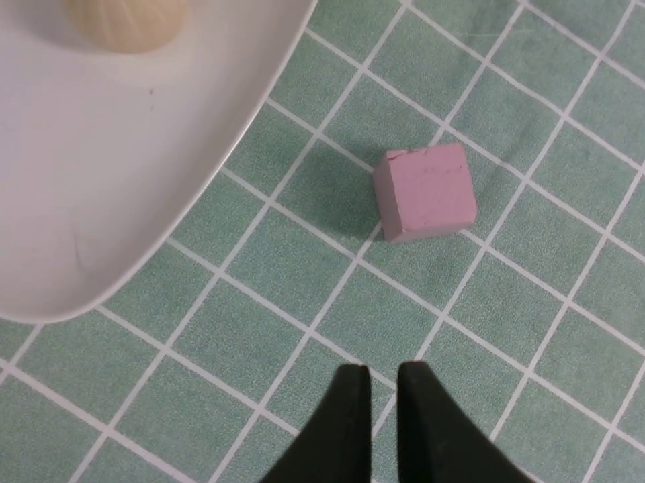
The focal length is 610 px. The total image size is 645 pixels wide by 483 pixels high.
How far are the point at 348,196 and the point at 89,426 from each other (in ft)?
0.511

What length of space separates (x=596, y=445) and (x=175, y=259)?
0.220 meters

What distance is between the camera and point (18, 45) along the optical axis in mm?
285

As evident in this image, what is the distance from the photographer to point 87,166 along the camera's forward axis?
0.913ft

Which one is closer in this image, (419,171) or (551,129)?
(419,171)

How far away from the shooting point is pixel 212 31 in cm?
29.3

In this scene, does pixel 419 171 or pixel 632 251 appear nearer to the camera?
pixel 419 171

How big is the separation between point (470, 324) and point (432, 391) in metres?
0.201

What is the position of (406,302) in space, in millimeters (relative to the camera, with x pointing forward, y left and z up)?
(292, -40, -30)

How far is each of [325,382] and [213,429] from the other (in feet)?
0.177

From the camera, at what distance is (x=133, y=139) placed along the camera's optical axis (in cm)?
28.2

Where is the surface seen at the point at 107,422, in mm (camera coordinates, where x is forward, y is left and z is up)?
(272, 94, -80)

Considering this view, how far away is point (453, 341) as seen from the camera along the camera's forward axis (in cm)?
29.1

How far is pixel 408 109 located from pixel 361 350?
123mm

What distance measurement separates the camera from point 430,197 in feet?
0.861

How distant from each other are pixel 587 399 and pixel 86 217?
0.249m

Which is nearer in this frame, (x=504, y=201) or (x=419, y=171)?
(x=419, y=171)

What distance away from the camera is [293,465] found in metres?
0.080

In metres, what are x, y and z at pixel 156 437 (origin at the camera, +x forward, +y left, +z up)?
(0.273, 0.073, -0.087)

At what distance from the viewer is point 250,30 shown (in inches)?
11.57

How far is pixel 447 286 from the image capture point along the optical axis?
0.295 m
